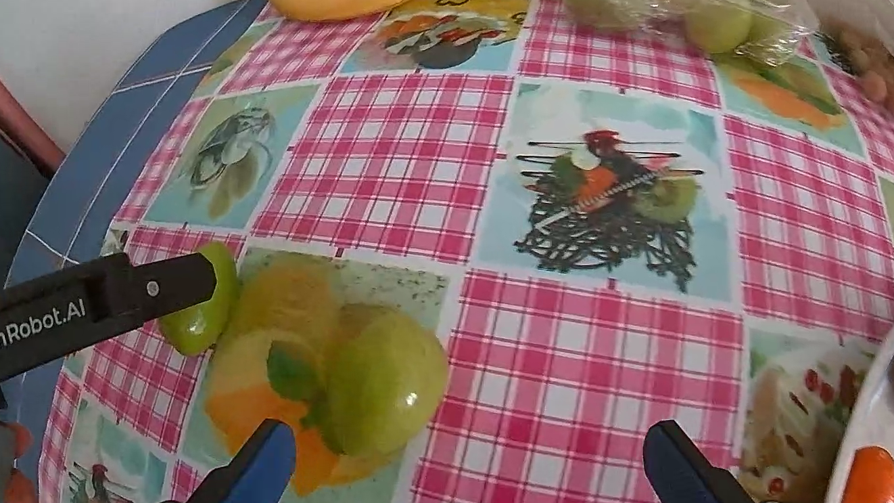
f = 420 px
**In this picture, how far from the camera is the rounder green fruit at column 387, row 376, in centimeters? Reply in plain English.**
The rounder green fruit at column 387, row 376 is at a depth of 13.2 centimeters.

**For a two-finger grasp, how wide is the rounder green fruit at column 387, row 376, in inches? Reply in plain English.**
Width-wise, the rounder green fruit at column 387, row 376 comes in at 1.6 inches.

